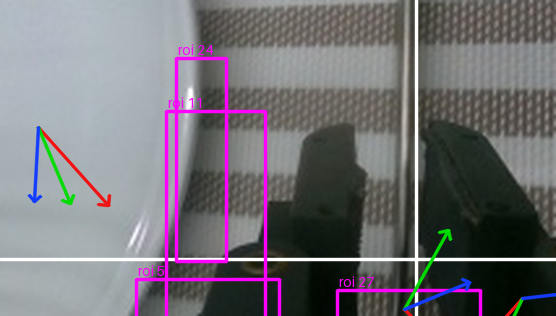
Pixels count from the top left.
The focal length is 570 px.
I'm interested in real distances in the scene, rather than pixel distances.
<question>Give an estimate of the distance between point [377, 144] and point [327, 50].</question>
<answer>about 2.9 centimeters</answer>
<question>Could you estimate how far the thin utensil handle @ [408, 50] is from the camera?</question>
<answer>about 13.7 centimeters</answer>
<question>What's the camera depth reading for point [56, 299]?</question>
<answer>about 16.0 centimeters</answer>
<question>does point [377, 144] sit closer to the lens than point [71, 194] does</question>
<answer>yes</answer>
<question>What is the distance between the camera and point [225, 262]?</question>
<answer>about 7.1 centimeters</answer>
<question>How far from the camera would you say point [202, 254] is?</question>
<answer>about 15.3 centimeters</answer>
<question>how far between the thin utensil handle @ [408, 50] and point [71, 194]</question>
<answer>about 9.9 centimeters</answer>
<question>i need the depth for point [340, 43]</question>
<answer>about 14.6 centimeters</answer>
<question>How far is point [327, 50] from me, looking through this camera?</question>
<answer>about 14.7 centimeters</answer>
